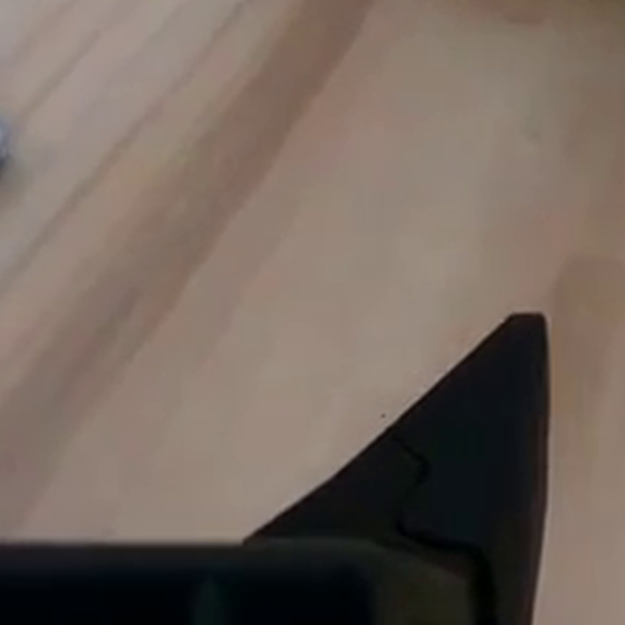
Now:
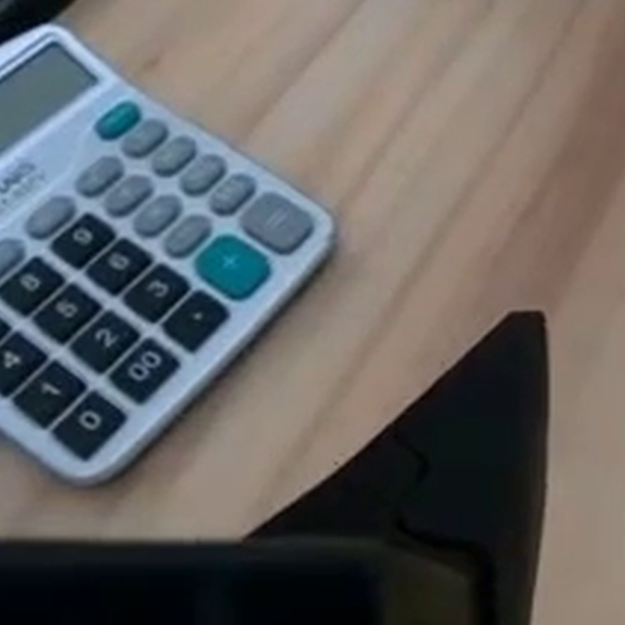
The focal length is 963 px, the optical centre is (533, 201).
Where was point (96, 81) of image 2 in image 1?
out of view
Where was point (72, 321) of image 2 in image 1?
out of view
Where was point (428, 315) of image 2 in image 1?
[95, 225]
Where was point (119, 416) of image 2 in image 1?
out of view
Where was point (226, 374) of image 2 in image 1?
out of view
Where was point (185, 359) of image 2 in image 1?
out of view
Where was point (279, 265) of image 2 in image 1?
out of view
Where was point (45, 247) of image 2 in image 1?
out of view
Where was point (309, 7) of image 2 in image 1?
out of view
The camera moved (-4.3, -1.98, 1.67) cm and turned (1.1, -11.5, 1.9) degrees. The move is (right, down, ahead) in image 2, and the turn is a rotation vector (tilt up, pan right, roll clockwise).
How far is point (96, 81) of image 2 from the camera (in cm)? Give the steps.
Same point in image 1: out of view, so can't triangulate
Depth by eye ≈ 35.9 cm
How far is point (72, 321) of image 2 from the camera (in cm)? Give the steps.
Same point in image 1: out of view, so can't triangulate
Depth by eye ≈ 30.1 cm
